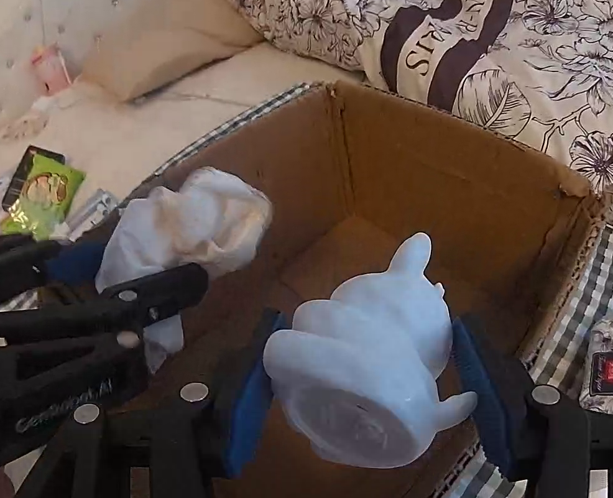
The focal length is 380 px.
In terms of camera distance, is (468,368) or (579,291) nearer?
(468,368)

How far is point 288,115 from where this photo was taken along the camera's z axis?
27.0 centimetres

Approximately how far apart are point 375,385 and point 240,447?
0.113 ft

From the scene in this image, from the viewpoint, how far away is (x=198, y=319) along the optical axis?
0.311 meters

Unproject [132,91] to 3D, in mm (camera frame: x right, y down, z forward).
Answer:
(-320, -268, 591)

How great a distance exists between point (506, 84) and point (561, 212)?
24.1cm

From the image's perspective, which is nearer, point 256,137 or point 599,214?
point 599,214

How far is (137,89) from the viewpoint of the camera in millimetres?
599

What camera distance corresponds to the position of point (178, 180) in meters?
0.241

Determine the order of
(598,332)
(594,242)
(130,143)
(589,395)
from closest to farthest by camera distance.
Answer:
(594,242) < (589,395) < (598,332) < (130,143)

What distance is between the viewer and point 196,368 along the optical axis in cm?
30.4

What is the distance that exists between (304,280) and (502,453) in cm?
28.5

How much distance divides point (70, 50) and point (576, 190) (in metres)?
1.157

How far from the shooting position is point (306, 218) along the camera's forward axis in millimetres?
341

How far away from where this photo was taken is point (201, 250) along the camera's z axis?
0.507 feet

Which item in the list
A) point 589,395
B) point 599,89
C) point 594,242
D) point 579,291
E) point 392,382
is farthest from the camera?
point 599,89

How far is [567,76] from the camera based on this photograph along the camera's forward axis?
35.5 centimetres

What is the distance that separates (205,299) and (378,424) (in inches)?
9.52

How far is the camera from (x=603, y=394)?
0.601ft

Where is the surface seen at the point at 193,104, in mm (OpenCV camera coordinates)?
(-199, -240, 603)

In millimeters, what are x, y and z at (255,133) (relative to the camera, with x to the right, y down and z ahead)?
(-38, -81, 262)

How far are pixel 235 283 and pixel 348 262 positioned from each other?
102 mm

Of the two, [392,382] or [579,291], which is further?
[579,291]
